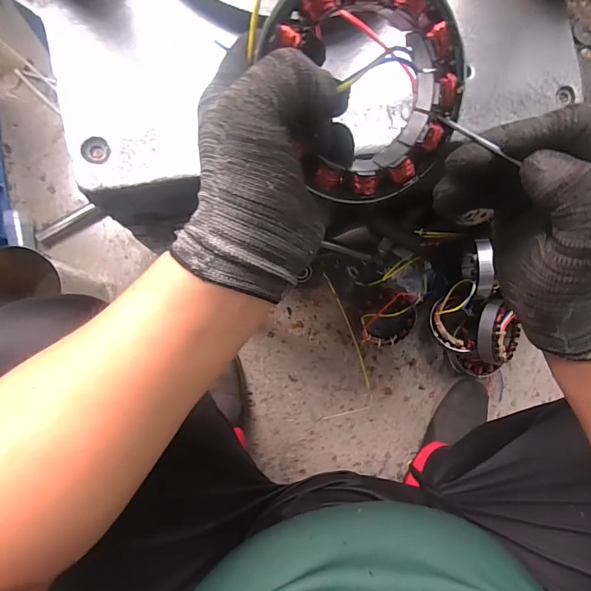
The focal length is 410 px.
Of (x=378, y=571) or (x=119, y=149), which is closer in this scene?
(x=378, y=571)

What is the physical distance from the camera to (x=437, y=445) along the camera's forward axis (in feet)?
2.233

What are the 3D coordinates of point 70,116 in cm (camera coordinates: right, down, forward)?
(-17.1, -13.7, 35.2)

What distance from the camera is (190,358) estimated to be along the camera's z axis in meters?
0.236

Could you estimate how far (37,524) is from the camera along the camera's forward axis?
21.7cm

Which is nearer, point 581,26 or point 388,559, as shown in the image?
point 388,559

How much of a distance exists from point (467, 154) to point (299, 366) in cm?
58.7

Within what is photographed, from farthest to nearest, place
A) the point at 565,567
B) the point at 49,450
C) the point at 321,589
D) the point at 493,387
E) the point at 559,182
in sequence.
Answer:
the point at 493,387
the point at 565,567
the point at 321,589
the point at 49,450
the point at 559,182

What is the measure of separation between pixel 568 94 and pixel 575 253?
27.2cm

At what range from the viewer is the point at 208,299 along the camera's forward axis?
0.225m

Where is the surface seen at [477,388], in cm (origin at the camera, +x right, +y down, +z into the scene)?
(34.7, 17.8, 72.6)

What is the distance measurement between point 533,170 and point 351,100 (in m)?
0.208

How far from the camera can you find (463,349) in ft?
2.291

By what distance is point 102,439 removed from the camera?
0.740ft

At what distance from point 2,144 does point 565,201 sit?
89.4 centimetres

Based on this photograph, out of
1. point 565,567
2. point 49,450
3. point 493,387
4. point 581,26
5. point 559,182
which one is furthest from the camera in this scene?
point 493,387

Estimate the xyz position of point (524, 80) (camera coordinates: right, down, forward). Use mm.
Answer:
(216, -199, 371)

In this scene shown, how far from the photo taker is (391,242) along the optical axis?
0.707m

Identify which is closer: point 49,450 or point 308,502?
point 49,450

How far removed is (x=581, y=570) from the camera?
1.060ft

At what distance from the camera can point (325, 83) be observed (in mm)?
212

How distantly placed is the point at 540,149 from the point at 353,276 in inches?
22.54

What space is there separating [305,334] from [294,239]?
555 mm
